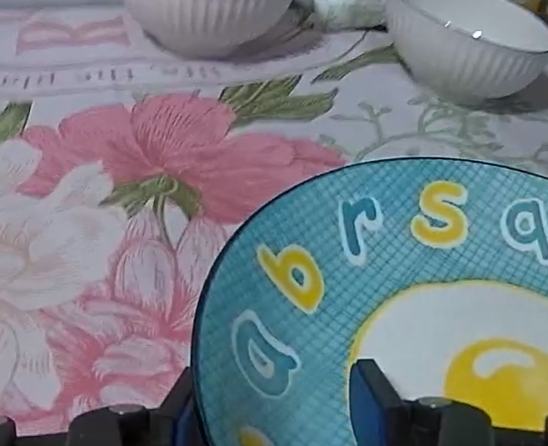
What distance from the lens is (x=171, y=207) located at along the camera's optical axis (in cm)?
27.4

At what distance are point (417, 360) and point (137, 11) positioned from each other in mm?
271

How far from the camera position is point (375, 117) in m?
0.362

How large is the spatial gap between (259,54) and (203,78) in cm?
5.3

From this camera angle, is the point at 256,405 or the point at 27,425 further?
the point at 27,425

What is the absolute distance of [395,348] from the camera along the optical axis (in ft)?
0.613

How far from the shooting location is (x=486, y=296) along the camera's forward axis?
20.9 centimetres

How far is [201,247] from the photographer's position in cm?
25.9

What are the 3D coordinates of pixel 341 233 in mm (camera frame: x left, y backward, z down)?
(-22, -205, 3)

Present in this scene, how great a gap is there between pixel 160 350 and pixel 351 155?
0.525ft

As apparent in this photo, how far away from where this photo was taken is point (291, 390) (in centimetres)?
15.9

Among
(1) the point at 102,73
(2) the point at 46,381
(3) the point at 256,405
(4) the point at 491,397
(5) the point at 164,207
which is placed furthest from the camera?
(1) the point at 102,73

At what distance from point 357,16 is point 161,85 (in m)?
0.167

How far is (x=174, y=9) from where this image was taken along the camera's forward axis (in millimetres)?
338

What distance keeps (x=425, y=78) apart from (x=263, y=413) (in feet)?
0.971

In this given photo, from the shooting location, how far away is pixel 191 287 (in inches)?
9.55

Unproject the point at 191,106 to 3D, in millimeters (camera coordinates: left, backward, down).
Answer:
(46, -337, -64)

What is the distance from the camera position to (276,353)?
16.5 cm

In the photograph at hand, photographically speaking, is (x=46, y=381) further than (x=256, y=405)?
Yes

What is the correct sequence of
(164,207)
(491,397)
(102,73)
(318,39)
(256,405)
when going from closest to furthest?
(256,405)
(491,397)
(164,207)
(102,73)
(318,39)

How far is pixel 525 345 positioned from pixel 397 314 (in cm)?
4.6

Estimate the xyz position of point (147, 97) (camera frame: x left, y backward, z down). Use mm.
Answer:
(70, -336, -70)

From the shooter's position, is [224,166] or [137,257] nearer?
[137,257]
